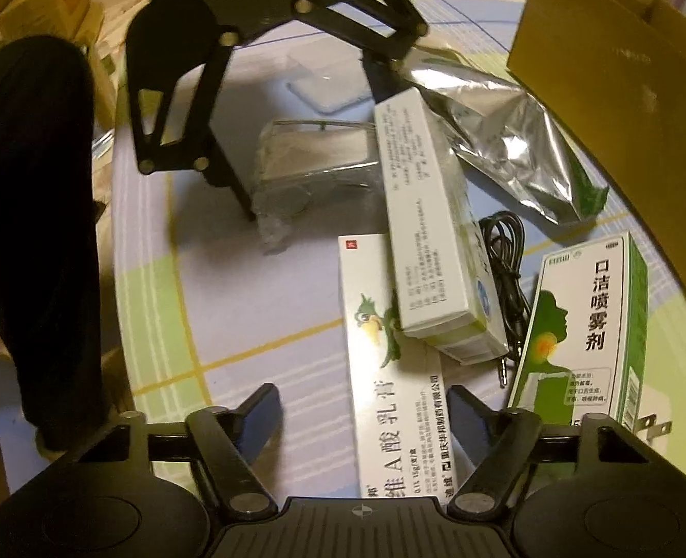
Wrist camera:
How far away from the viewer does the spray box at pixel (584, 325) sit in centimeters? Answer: About 14.5 centimetres.
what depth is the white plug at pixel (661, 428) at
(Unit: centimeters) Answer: About 12.3 centimetres.
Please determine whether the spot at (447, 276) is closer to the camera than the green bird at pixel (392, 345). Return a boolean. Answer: True
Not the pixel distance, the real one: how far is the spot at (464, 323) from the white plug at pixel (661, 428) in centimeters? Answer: About 11.9 centimetres.
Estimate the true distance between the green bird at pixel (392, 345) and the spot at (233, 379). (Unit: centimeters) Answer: About 7.8 centimetres.
